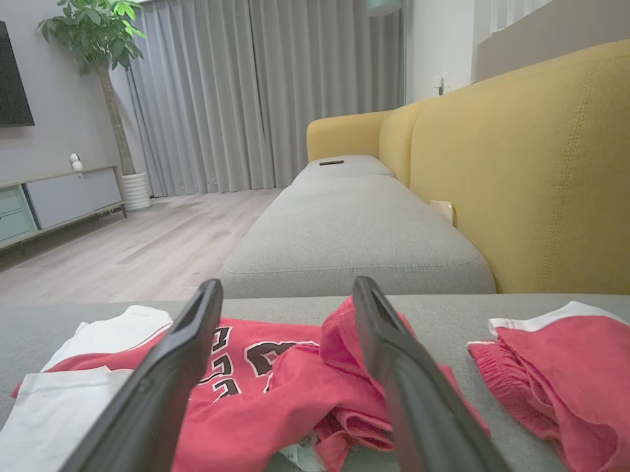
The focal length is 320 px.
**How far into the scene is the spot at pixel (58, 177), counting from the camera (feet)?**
About 7.1 ft.

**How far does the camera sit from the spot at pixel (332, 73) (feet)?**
Estimated at 11.6 ft.

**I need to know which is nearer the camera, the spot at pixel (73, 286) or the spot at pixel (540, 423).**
That would be the spot at pixel (540, 423).

